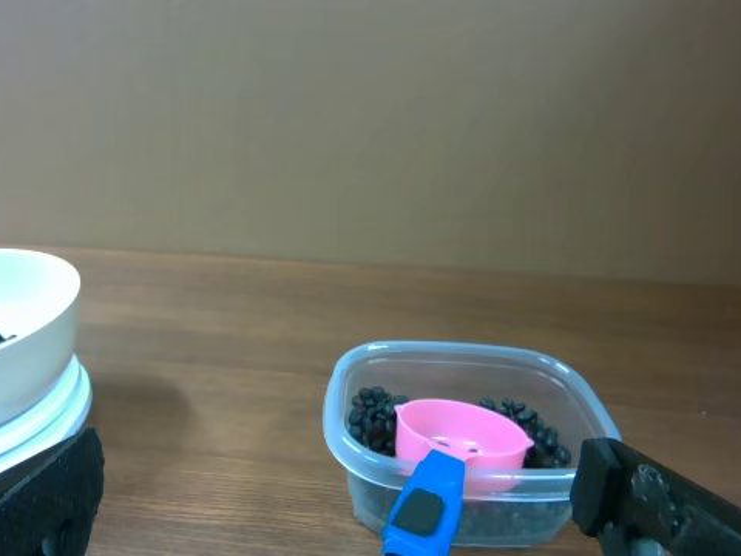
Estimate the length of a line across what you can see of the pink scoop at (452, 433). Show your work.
Actual size ≈ 7.5 cm
Edge pixels: (397, 425), (532, 445)
Size in pixels = √((532 - 397)² + (445 - 425)²) = 136 px
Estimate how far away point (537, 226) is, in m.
0.613
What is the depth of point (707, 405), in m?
0.415
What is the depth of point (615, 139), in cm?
56.5
